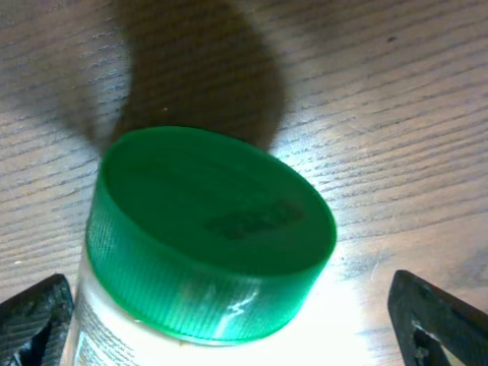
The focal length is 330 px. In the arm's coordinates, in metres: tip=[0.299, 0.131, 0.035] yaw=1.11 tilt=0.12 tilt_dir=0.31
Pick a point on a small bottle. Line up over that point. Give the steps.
Small bottle: at (181, 321)
Where the gripper would land: (215, 207)
Gap right in the image ≈ -0.011 m
Gap up in the image ≈ 0.011 m, ignoring height (the point only appears below the landing spot because of the viewpoint)
Image right, in the arm's axes = (cos(yaw), sin(yaw)) = (cos(1.11), sin(1.11)) = (0.445, 0.896)
Image up, in the arm's axes = (-sin(yaw), cos(yaw)) = (-0.896, 0.445)
Move = gap right × image right + gap up × image up = -0.011 × (0.445, 0.896) + 0.011 × (-0.896, 0.445) = (-0.015, -0.005) m
Target = tip + move = (0.299, 0.131) + (-0.015, -0.005) = (0.284, 0.126) m
Distance to move = √((-0.015)² + (-0.005)²) = 0.016 m
Lined up already (within 0.02 m)? 0.016 < 0.02, so yes
